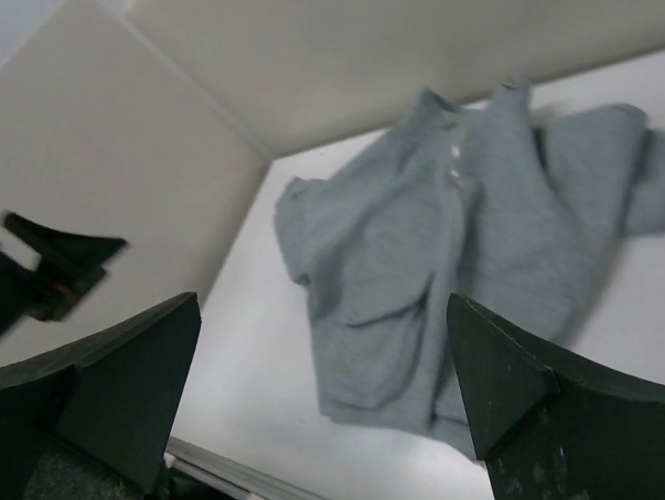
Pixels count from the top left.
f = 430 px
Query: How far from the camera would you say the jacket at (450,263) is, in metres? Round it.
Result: 0.57 metres.
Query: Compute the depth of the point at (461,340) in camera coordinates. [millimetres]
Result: 132 millimetres.
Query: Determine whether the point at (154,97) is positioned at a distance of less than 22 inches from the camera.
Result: Nope.
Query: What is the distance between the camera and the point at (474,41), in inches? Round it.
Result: 29 inches.
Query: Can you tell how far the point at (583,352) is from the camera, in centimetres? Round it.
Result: 46 centimetres.
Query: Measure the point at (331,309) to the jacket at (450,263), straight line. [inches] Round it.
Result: 8 inches.
